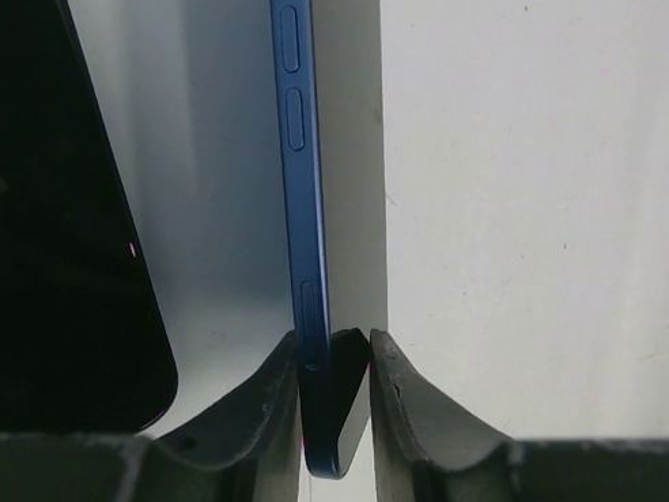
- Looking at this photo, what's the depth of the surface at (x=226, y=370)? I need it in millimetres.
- 156 millimetres
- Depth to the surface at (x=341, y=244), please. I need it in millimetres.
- 123 millimetres
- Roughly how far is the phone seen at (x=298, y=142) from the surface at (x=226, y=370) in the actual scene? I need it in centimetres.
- 8.1 centimetres
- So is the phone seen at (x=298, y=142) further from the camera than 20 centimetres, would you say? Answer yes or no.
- No
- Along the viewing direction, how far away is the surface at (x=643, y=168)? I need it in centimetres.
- 30.8 centimetres
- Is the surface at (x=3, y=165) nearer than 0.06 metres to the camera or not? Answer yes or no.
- No
